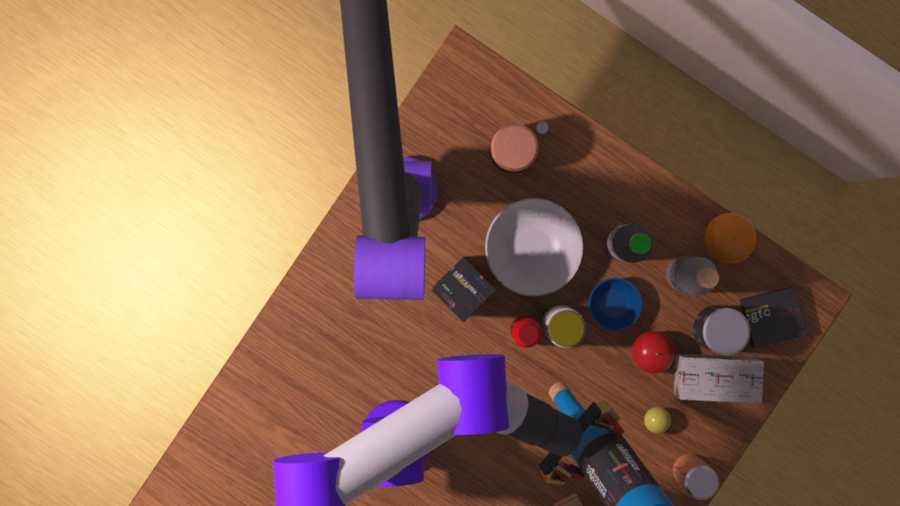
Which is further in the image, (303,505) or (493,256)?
(493,256)

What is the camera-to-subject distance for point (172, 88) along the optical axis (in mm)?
3072

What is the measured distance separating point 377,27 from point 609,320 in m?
0.728

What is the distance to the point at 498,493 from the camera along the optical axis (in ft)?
8.124

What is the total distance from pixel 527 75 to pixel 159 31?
0.948m

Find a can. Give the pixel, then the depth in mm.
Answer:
(513, 148), 2361 mm

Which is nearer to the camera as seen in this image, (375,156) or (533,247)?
(375,156)

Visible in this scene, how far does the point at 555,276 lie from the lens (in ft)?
8.038

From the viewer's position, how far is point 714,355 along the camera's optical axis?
247.4cm

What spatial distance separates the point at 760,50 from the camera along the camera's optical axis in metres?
2.508

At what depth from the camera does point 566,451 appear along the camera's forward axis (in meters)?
2.077

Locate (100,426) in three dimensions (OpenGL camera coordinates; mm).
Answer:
(-708, -351, -3079)

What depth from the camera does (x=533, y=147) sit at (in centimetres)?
236.1

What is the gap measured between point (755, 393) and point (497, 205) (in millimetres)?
509

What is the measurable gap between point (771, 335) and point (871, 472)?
2.567 ft

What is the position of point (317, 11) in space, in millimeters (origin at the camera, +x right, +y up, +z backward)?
(-268, 488, -3071)

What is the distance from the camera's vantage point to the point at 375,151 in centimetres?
193.4

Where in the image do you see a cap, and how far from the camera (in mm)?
(542,128), 2458 mm
